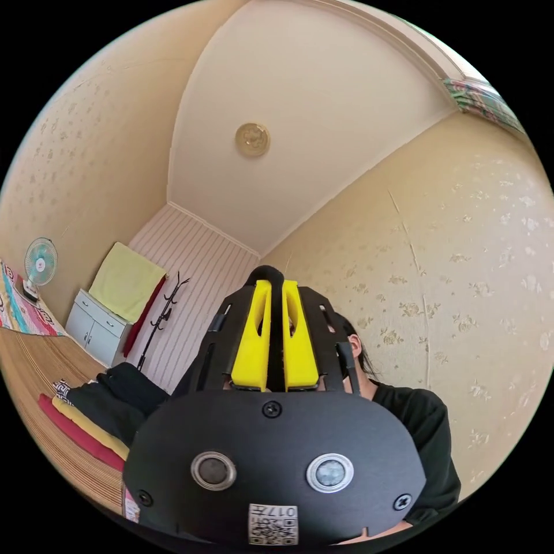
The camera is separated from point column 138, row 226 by 1.91 m.
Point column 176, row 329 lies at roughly 1.98 m from the camera.
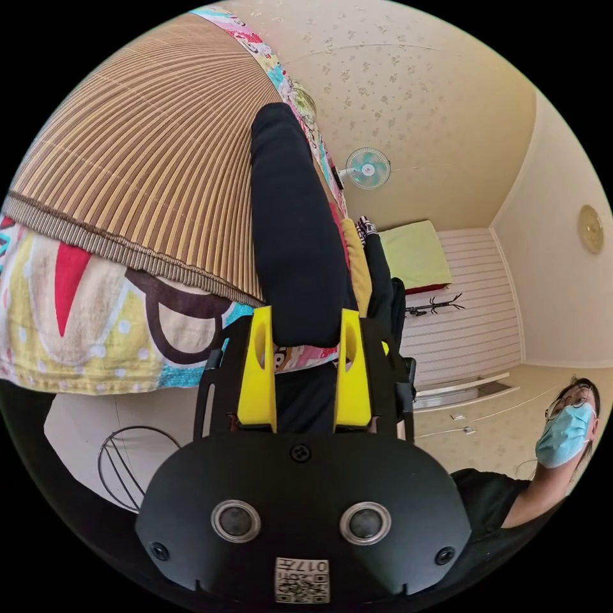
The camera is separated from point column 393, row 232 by 2.10 m.
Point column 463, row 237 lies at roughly 1.99 m from the camera.
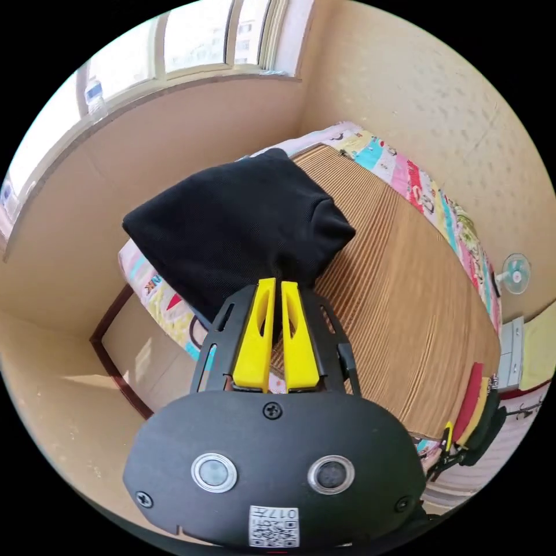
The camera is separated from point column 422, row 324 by 0.36 m.
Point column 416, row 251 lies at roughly 0.45 m from the camera.
